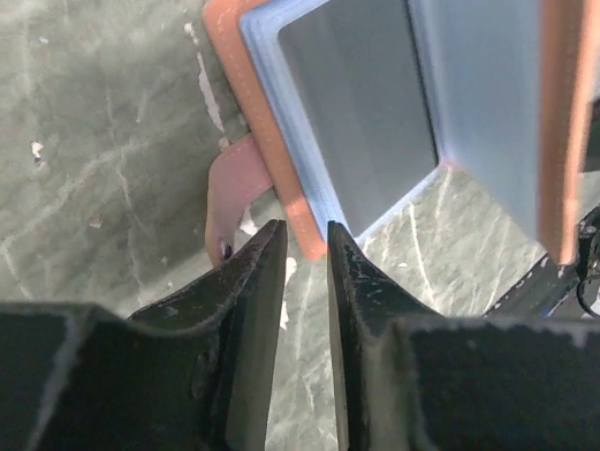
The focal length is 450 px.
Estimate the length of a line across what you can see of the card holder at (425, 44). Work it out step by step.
Physical size ≈ 9.8 cm
Edges: (232, 87), (590, 90)
Apparent size = √((590 - 232)² + (90 - 87)²) = 358 px
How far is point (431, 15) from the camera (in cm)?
15.6
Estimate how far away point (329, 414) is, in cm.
22.7
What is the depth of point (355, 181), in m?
0.166
